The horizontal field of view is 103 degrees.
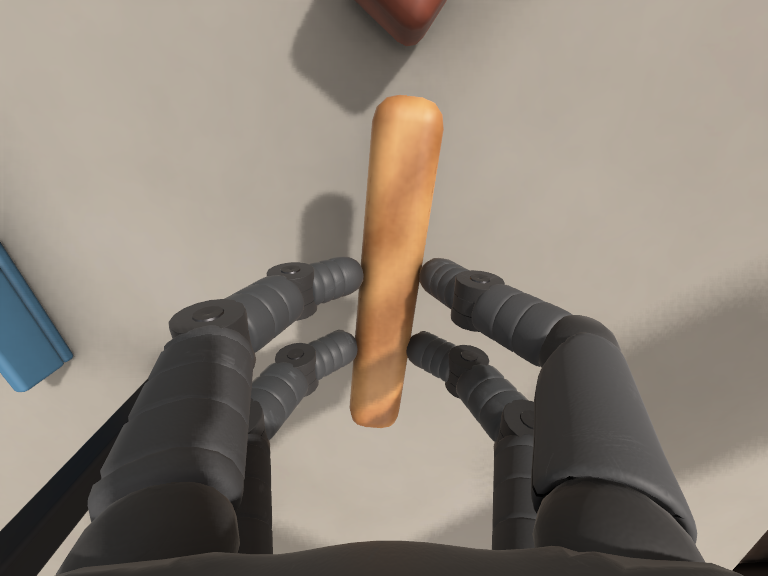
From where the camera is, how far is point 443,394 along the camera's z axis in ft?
0.794

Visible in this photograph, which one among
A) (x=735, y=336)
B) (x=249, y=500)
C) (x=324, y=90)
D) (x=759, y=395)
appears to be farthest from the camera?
(x=759, y=395)

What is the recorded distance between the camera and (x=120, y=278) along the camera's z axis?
0.195 metres

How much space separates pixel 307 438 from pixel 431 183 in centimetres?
24.0

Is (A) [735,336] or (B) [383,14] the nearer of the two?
(B) [383,14]

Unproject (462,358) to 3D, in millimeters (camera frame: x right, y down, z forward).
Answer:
(32, 28, 123)

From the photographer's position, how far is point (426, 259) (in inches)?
7.55

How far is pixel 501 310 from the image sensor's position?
9.0 centimetres

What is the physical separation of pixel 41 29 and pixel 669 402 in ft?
1.499

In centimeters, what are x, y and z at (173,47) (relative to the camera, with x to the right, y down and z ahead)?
(-9.9, -11.3, 14.3)

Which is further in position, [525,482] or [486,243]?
[486,243]

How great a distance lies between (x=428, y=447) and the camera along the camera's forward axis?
0.270 m

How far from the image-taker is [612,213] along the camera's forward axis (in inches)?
7.11

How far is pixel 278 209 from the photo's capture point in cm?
17.7

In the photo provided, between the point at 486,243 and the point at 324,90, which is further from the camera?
the point at 486,243

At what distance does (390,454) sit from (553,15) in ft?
1.026

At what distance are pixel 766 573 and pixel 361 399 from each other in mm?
3442

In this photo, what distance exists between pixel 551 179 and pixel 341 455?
268mm

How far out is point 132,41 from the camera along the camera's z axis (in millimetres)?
142

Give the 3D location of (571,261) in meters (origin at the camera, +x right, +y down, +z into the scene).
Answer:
(0.119, -0.017, 0.194)

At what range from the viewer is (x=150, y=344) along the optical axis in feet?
0.713

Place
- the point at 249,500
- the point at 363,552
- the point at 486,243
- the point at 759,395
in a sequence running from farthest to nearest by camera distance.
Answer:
the point at 759,395
the point at 486,243
the point at 249,500
the point at 363,552

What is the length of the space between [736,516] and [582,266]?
37.9 cm
